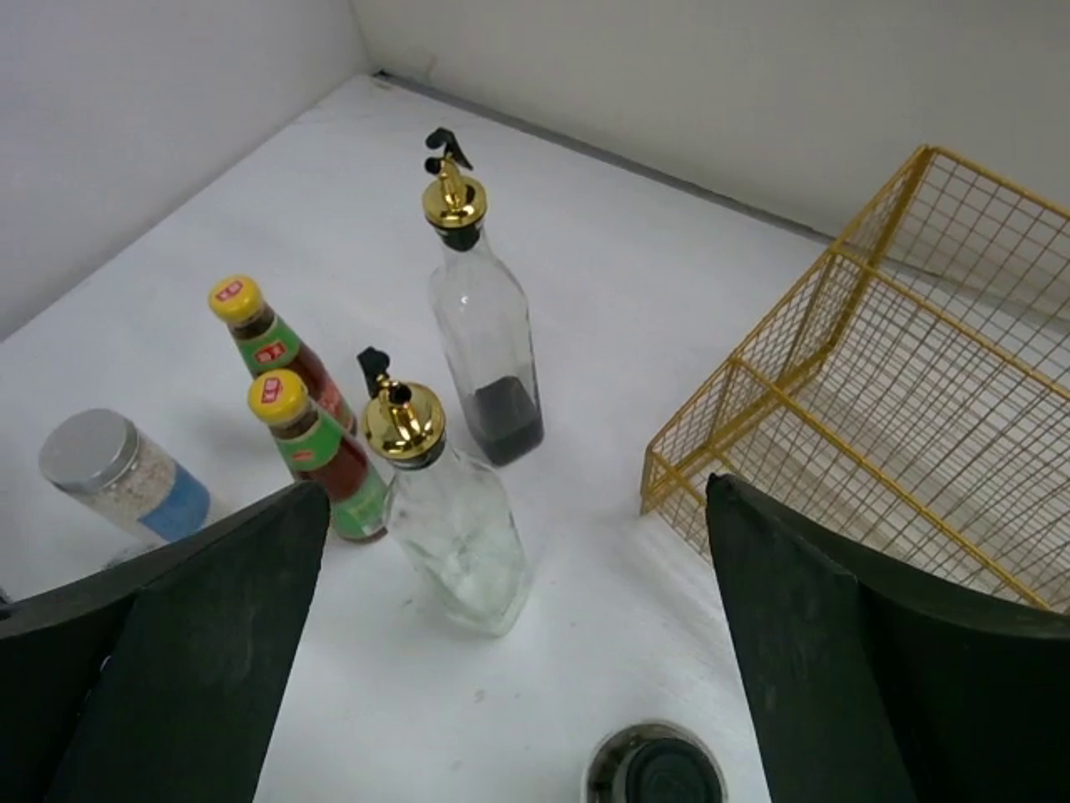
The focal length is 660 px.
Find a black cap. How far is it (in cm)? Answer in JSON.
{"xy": [671, 770], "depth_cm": 21.4}
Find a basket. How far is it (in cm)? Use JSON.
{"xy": [893, 402], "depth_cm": 56.2}
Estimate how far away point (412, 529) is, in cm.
33.3
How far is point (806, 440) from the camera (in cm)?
54.1
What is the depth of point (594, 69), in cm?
70.6
